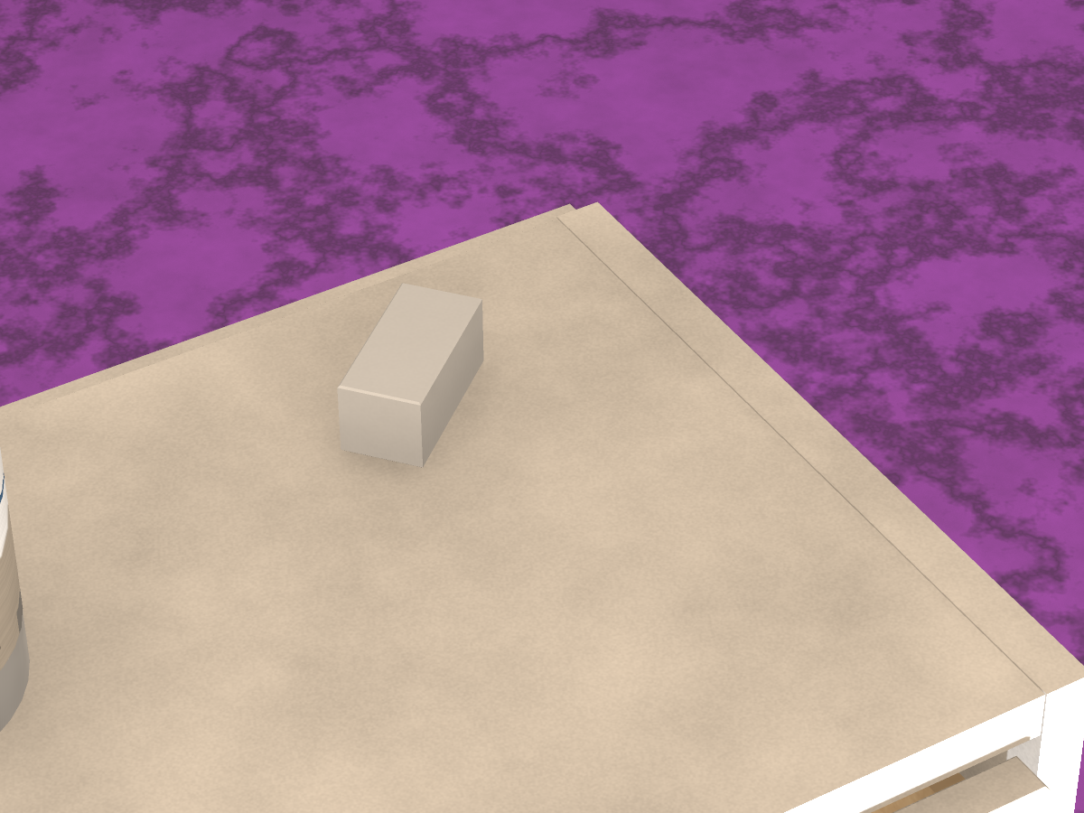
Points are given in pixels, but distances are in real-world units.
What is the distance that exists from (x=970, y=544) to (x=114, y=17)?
1.045 m

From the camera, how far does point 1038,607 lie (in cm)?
253.5

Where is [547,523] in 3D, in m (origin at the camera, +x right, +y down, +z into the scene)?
(0.001, 0.026, 0.748)

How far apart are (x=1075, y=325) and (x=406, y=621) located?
2.132 meters

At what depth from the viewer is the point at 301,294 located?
9.323 ft

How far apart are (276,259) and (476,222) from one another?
0.579ft

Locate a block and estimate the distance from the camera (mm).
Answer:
(411,375), 759 mm

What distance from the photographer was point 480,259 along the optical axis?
824 mm

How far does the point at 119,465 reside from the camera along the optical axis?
76.5cm

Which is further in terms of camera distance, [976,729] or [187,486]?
[187,486]

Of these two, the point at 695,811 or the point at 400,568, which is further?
the point at 400,568

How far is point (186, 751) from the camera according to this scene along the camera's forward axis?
694mm

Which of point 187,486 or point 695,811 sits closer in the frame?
point 695,811

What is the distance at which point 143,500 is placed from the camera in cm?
75.5

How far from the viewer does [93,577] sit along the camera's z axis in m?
0.735

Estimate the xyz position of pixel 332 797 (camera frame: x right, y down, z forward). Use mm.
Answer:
(-42, 79, 684)

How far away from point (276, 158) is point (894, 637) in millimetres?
2312

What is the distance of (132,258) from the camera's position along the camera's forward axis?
288.2cm
